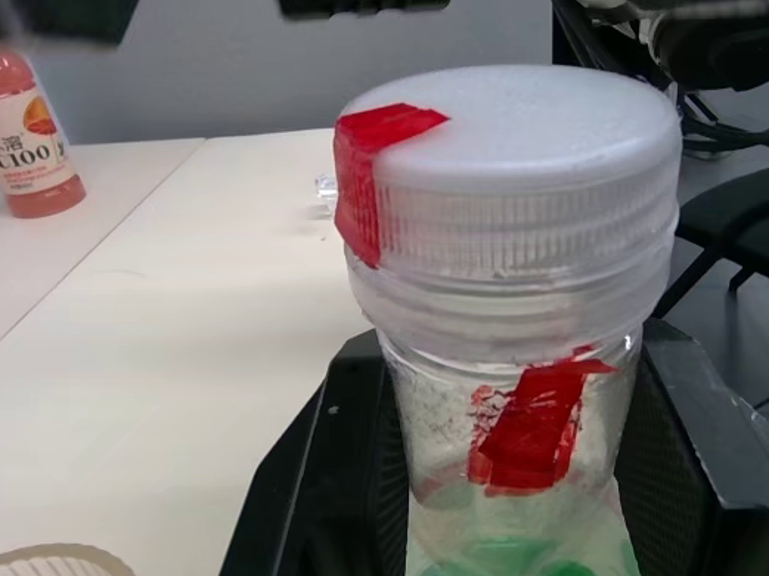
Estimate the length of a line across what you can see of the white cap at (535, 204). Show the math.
True span: about 3.0 cm
Edges: (377, 211), (675, 199)
Span in the image = sqrt((675 - 377)^2 + (211 - 199)^2) = 298 px
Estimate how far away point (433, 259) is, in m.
0.056
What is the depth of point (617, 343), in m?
0.065
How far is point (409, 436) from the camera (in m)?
0.073
